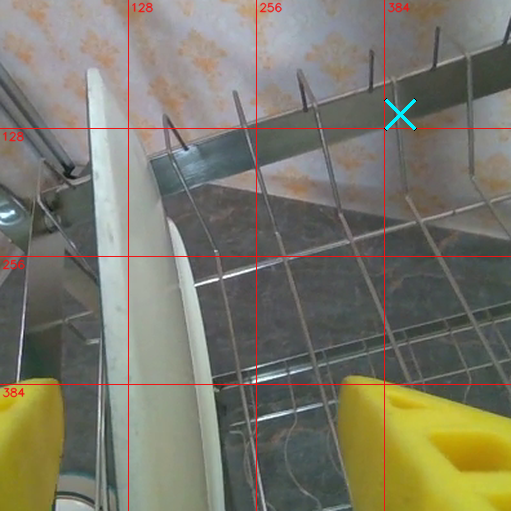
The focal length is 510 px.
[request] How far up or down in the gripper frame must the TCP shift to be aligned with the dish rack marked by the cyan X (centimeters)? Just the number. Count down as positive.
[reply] -1.0
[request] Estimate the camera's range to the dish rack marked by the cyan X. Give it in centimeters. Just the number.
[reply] 23.6
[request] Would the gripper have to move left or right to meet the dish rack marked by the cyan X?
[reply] right
